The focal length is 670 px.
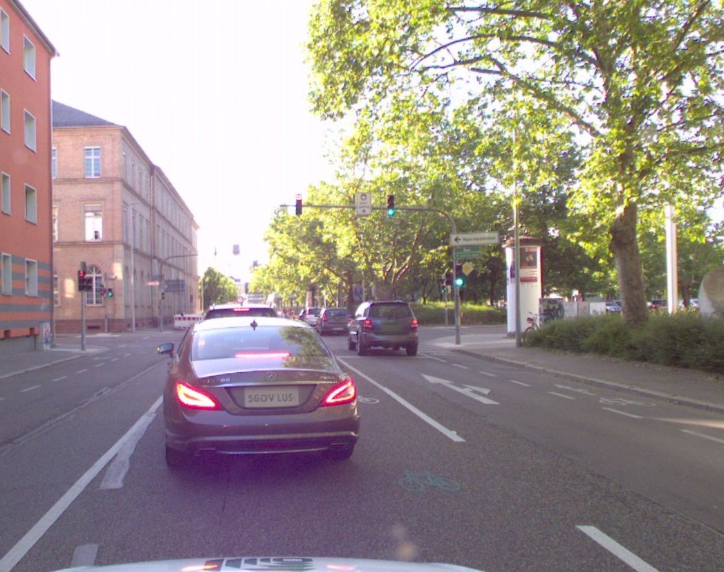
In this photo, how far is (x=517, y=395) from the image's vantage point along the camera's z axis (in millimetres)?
12164

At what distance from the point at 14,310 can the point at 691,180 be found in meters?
21.6

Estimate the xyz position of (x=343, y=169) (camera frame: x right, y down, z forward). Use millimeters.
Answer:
(-1970, -8554, 50884)

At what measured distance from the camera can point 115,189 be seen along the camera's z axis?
42513mm

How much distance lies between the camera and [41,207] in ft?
81.3

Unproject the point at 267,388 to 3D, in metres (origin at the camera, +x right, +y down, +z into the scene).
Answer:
(-0.88, 0.88, 5.74)

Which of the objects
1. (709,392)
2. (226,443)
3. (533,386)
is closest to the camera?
(226,443)

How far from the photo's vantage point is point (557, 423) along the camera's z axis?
364 inches

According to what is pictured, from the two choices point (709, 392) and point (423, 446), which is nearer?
point (423, 446)

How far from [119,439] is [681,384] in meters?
10.3

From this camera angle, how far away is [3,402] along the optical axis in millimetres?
10620

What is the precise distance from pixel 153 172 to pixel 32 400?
154 feet

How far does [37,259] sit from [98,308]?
19.0m

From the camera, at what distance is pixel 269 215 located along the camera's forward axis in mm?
70729

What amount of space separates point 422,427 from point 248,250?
3997 cm

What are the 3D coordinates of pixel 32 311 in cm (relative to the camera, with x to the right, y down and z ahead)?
(-1250, 92, 2334)

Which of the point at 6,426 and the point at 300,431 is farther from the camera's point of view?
the point at 6,426

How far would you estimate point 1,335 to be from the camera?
66.6 feet

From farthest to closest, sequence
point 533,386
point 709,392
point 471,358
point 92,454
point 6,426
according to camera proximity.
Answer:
1. point 471,358
2. point 533,386
3. point 709,392
4. point 6,426
5. point 92,454

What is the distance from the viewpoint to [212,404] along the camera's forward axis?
5604mm

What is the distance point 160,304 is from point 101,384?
45.7 m

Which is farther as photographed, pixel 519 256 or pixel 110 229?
pixel 110 229

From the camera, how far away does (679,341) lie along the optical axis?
15.3 m
